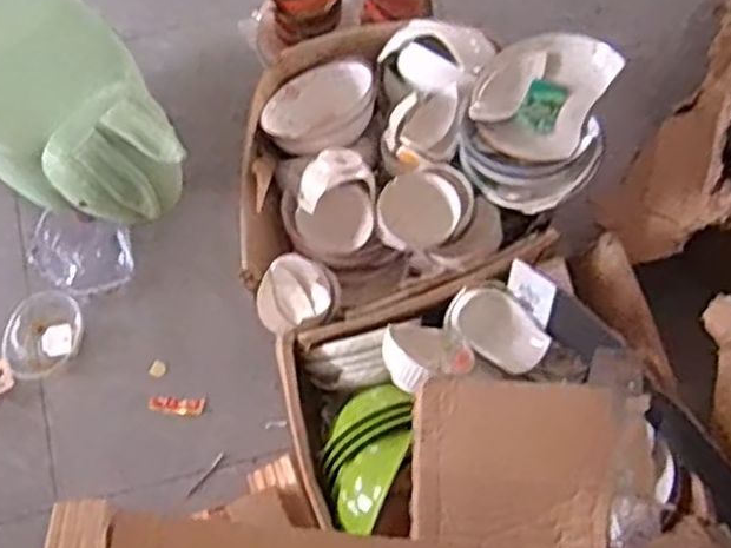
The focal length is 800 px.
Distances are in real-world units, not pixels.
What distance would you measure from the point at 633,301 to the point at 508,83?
0.35 meters

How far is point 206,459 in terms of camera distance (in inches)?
46.27

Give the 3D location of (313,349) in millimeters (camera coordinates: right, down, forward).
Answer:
(-73, 102, 1067)

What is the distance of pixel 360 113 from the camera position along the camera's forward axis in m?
1.18

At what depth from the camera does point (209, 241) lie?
1309 millimetres

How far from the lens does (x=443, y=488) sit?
0.78 m

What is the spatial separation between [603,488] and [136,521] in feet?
1.38

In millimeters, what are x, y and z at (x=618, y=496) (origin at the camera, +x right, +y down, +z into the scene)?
(226, 203, 745)

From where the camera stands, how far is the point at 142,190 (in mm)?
1080

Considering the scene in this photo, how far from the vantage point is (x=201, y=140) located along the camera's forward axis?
4.716 ft

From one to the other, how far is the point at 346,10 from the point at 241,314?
0.58 metres

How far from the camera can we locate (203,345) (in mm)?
1253

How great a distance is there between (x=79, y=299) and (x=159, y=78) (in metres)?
0.47

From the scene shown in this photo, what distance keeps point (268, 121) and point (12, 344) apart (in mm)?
544

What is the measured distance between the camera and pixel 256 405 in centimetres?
119.7

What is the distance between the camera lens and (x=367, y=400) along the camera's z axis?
1.02m

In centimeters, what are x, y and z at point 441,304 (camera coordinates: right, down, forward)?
(9.8, 4.3, 109.2)
